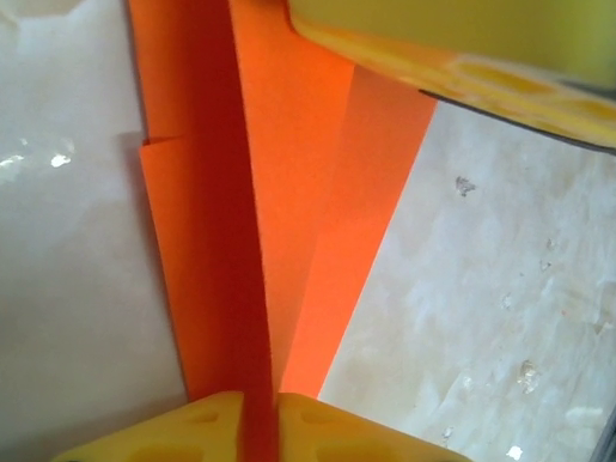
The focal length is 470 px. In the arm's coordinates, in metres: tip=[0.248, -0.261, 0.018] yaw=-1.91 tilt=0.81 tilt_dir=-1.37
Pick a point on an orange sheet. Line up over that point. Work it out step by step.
Orange sheet: at (274, 184)
Going straight down, the gripper lands at: (244, 406)
Gap right in the image ≈ -0.008 m, after correcting for the viewing angle (in raw pixels, the point is right of the landing spot)
Gap up in the image ≈ 0.045 m
Image right, in the arm's axes = (cos(yaw), sin(yaw)) = (cos(-1.91), sin(-1.91)) = (-0.333, -0.943)
Image up, in the arm's axes = (-sin(yaw), cos(yaw)) = (0.943, -0.333)
Move = gap right × image right + gap up × image up = -0.008 × (-0.333, -0.943) + 0.045 × (0.943, -0.333) = (0.045, -0.007) m
New position = tip + move = (0.248, -0.261) + (0.045, -0.007) = (0.293, -0.268) m
Distance to move = √(0.045² + (-0.007)²) = 0.046 m
Lined up already (within 0.02 m)? 0.046 ≥ 0.02, so no
